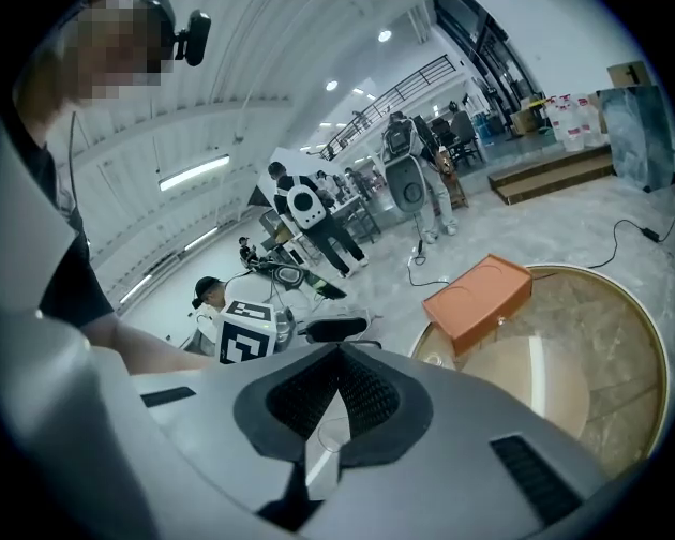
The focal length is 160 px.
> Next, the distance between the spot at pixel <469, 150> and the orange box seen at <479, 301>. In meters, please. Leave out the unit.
3.73
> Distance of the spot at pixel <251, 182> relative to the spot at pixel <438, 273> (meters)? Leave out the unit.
4.69
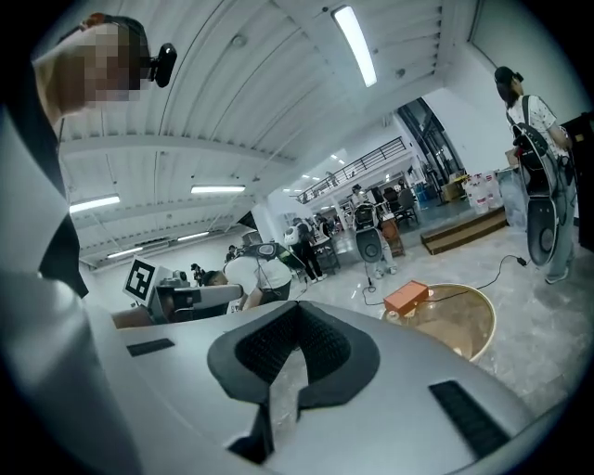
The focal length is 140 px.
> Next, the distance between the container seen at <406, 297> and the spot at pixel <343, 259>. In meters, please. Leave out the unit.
2.73
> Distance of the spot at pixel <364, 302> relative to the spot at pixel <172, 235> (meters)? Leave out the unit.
5.74
